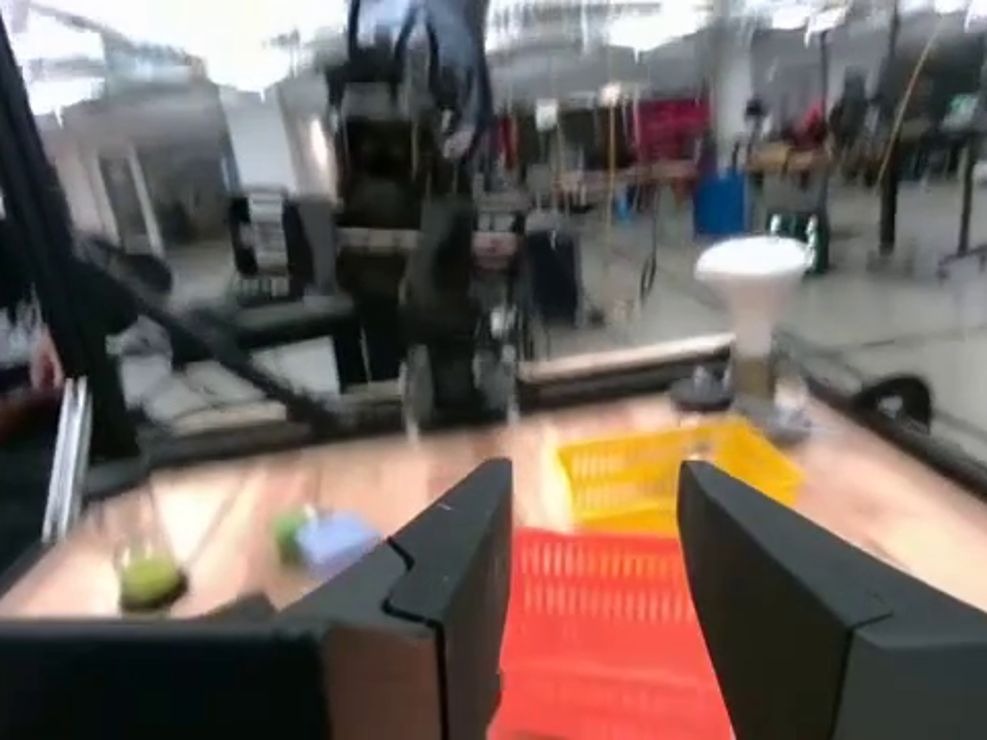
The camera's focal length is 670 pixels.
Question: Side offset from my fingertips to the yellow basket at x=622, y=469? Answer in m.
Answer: right: 0.058

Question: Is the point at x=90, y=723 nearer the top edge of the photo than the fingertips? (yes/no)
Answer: no

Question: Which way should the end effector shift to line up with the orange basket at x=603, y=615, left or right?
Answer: right

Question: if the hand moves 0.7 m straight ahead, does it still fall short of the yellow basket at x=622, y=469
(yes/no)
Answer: no

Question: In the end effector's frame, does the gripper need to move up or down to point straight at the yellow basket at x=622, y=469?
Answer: down

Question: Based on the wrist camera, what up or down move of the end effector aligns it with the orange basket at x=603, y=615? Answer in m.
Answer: down: 0.225

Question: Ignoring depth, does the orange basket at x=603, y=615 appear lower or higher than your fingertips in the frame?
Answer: lower

